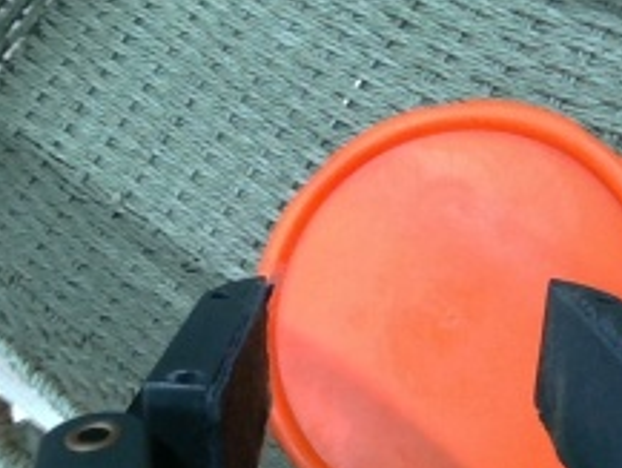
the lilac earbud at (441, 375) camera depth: Not in frame.
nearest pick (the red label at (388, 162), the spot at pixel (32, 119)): Red label not visible.
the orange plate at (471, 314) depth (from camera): 207 mm.
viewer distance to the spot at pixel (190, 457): 72 mm.
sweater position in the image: Not in the image.
